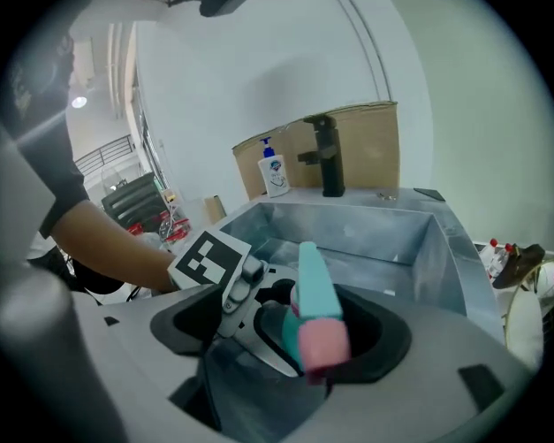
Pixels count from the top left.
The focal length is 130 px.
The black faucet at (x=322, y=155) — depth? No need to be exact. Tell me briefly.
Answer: Along the camera's viewing axis, the black faucet at (x=322, y=155) is 0.19 m out.
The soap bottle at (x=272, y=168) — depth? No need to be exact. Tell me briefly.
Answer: Along the camera's viewing axis, the soap bottle at (x=272, y=168) is 0.36 m out.
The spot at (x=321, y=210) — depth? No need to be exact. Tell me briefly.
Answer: Along the camera's viewing axis, the spot at (x=321, y=210) is 0.29 m out.
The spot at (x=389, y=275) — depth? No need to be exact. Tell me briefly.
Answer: Along the camera's viewing axis, the spot at (x=389, y=275) is 0.22 m out.
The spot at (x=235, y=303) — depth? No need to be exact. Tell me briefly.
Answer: Along the camera's viewing axis, the spot at (x=235, y=303) is 0.13 m out.
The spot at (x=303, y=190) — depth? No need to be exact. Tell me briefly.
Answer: Along the camera's viewing axis, the spot at (x=303, y=190) is 0.39 m out.
